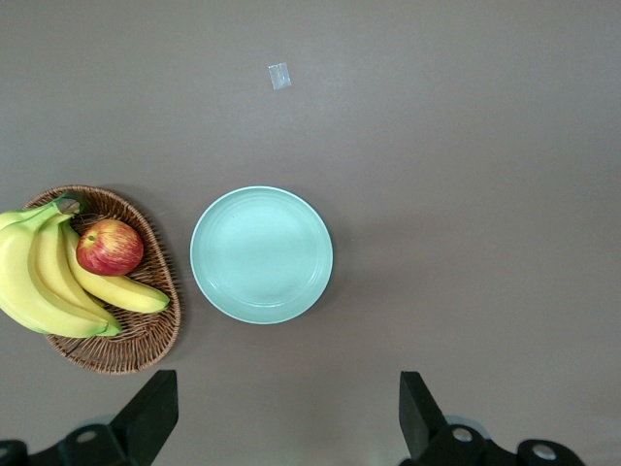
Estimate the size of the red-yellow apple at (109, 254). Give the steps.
Actual size ≈ 7.1 cm
Edges: (109, 219), (109, 275)
Apparent size = 275 - 219 = 56 px
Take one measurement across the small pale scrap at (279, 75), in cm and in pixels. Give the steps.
Actual size ≈ 3.1 cm
Edges: (277, 64), (282, 87)
Apparent size = sqrt((282 - 277)^2 + (87 - 64)^2) = 24 px
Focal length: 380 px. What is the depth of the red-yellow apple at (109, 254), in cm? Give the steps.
Depth = focal length * actual size / apparent size = 380 * 7.1 / 56 = 48.2 cm
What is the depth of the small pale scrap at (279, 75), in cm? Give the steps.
Depth = focal length * actual size / apparent size = 380 * 3.1 / 24 = 49.1 cm
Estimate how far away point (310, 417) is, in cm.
60.3
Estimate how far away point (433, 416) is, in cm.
11.5
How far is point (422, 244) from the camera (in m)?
0.544
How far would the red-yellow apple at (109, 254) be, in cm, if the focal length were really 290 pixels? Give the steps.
Depth = focal length * actual size / apparent size = 290 * 7.1 / 56 = 36.8 cm
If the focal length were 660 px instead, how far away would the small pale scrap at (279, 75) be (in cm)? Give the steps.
Depth = focal length * actual size / apparent size = 660 * 3.1 / 24 = 85.2 cm
